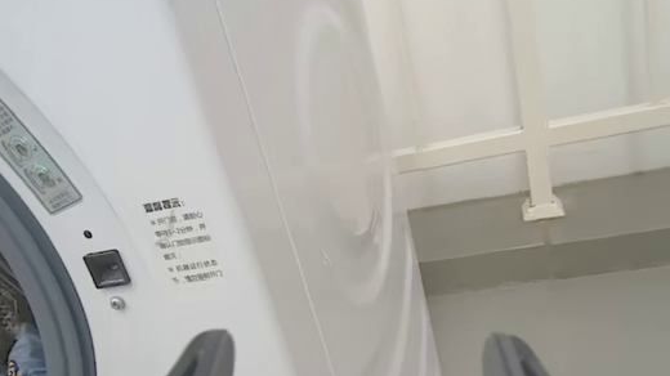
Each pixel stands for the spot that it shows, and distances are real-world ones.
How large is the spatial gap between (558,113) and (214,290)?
1052 millimetres

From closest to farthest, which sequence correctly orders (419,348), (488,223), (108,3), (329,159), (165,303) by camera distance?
(108,3)
(165,303)
(329,159)
(419,348)
(488,223)

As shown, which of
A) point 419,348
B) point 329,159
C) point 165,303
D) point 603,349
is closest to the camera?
point 165,303

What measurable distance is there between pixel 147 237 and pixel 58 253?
7.7cm

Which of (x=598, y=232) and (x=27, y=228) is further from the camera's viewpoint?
(x=598, y=232)

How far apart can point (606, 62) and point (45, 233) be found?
1.09 m

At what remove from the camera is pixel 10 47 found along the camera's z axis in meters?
0.31

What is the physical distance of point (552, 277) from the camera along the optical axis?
1146 mm

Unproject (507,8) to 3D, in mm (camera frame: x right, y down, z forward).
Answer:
(307, -318, 1207)

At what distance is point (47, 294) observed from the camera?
372 millimetres

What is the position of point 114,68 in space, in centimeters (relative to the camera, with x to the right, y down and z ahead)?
(-10.0, -5.3, 30.0)

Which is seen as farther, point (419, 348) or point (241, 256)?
point (419, 348)

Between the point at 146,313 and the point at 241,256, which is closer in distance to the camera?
the point at 241,256

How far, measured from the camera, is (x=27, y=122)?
0.34 m

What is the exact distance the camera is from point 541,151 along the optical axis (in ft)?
4.00

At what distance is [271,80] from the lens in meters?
0.38

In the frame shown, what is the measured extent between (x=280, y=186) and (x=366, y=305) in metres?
0.18

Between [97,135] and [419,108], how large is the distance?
1044 millimetres

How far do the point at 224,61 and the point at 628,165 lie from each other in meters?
1.17

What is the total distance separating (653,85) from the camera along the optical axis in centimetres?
116.8

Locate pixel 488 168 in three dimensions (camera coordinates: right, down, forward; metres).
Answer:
(0.315, -0.039, 1.334)

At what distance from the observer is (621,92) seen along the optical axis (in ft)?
3.95

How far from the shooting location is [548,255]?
113.0cm
